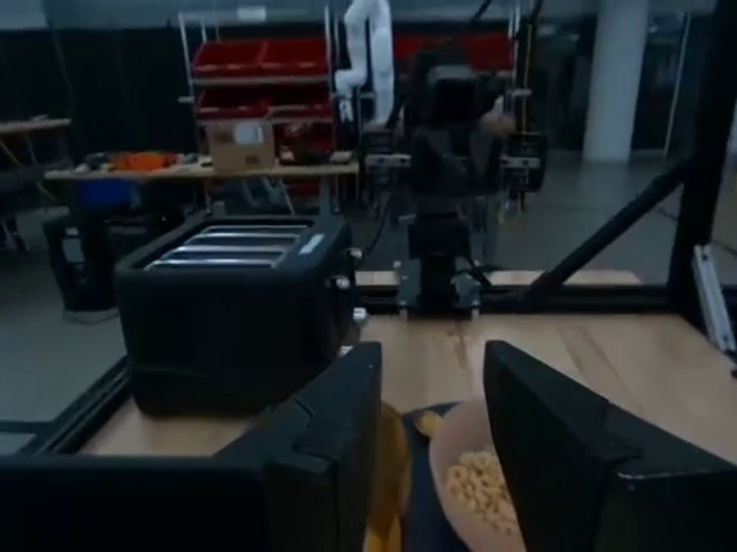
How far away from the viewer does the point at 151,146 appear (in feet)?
13.788

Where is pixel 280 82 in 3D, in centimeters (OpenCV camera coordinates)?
(-62.4, -138.4, 358.8)

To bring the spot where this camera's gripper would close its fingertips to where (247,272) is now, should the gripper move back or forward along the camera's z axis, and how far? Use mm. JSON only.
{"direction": "forward", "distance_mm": 386}

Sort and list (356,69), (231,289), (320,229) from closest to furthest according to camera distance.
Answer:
(231,289) < (320,229) < (356,69)

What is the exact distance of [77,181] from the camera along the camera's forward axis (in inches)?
122.67

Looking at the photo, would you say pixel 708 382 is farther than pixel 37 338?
No

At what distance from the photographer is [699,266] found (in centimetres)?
67.6

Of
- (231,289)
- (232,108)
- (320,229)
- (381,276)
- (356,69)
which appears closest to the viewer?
(231,289)

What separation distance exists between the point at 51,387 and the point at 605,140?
16.352 feet

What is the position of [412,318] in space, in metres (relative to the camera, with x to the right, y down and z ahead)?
(0.067, 0.064, 0.747)

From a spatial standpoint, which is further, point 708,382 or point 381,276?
point 381,276

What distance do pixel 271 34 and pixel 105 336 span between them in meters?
2.584

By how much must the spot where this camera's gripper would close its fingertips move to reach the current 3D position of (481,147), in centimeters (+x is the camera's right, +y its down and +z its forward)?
(8.8, -13.8, 34.5)

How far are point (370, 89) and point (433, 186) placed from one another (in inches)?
85.26

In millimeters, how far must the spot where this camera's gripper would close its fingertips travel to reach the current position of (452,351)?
554

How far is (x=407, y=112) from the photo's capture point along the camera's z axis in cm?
52.8

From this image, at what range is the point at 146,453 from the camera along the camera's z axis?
50.0cm

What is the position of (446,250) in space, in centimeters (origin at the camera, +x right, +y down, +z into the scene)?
(11.6, -3.7, 73.4)

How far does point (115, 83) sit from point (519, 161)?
4.417 meters

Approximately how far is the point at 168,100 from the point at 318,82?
136.9 cm

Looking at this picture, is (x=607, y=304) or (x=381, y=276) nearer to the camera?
(x=607, y=304)

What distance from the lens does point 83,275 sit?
3.061 meters

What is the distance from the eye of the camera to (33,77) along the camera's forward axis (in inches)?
161.00

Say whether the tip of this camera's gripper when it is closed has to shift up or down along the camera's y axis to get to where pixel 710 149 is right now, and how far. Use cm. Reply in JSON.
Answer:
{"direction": "up", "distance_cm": 19.2}

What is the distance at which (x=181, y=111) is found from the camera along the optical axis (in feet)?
13.557

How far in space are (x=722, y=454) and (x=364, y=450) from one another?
0.511 meters

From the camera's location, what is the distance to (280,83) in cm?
361.9
